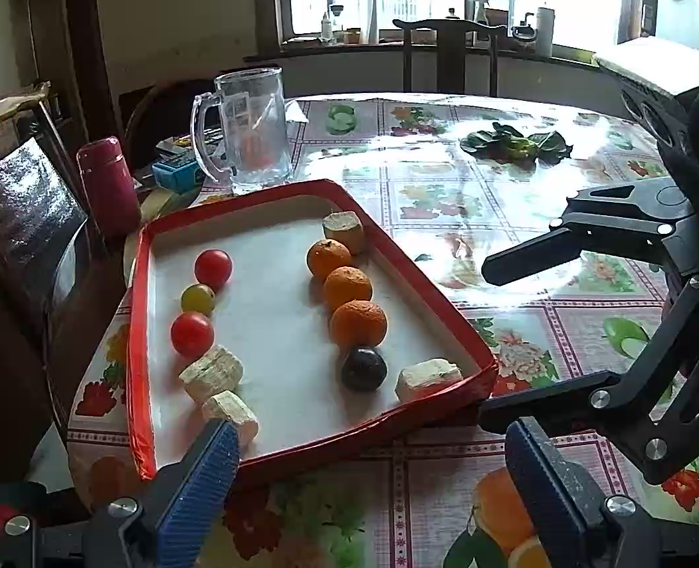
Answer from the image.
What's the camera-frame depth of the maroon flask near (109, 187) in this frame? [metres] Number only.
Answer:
0.466
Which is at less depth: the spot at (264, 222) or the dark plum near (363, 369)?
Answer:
dark plum near (363, 369)
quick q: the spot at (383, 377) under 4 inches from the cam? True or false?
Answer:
False
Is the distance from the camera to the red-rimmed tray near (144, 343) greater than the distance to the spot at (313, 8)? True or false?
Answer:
False
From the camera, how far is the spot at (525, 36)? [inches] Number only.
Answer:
58.8
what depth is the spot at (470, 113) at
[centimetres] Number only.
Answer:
64.2
